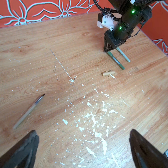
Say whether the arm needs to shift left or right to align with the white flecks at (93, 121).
Right
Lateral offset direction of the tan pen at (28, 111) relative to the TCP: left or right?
Left
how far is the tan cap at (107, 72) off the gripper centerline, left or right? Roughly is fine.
Right 11 cm
